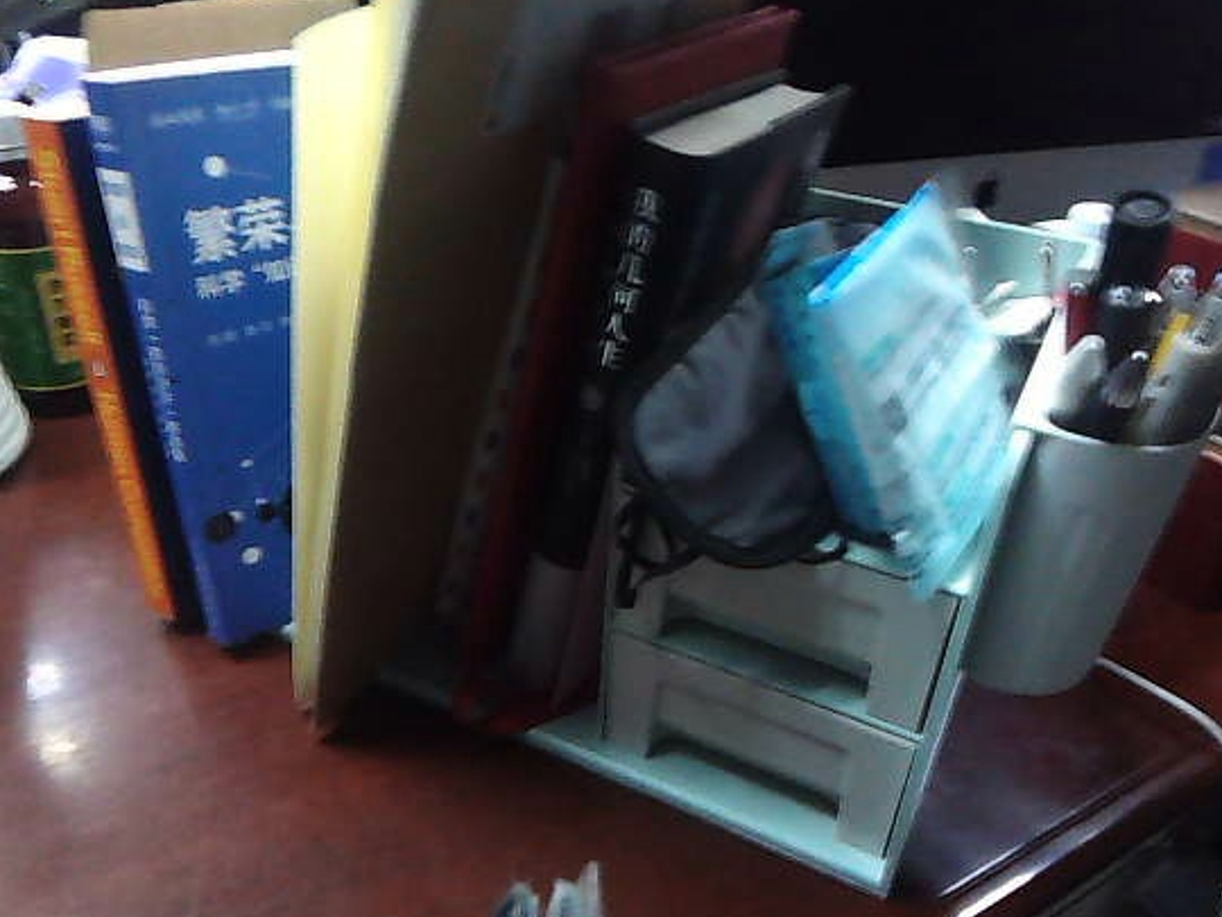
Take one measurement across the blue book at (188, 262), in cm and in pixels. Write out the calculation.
Actual span ≈ 18.7 cm
Endpoints: (188, 62), (188, 546)
Span in the image = 546 − 62 = 484 px
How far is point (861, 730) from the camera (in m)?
0.354
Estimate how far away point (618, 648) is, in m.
0.388
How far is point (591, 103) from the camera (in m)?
0.306
